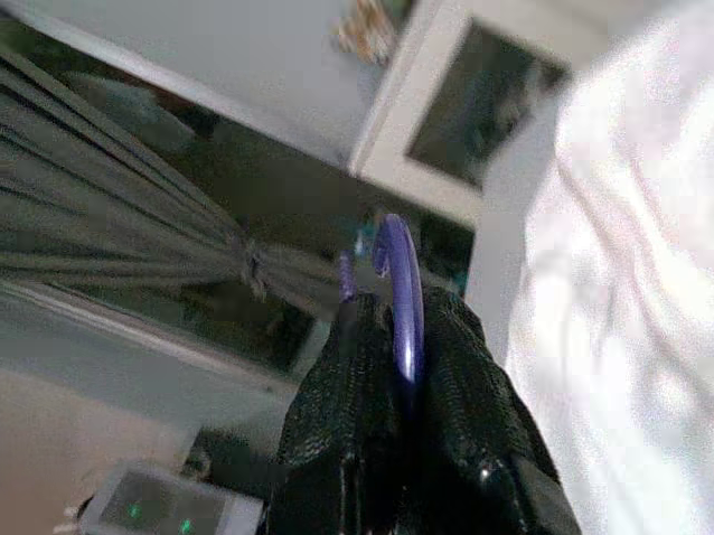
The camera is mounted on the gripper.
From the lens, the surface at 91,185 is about 119.8 cm away.
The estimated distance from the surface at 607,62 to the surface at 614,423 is 34.2 cm.
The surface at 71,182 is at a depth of 117.8 cm.
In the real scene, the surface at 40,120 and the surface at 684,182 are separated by 134.6 cm, point to point.
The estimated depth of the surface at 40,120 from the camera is 112.5 cm.
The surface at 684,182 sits 27.3 cm from the camera.
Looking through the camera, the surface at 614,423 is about 25.5 cm away.
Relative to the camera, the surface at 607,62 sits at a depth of 42.4 cm.
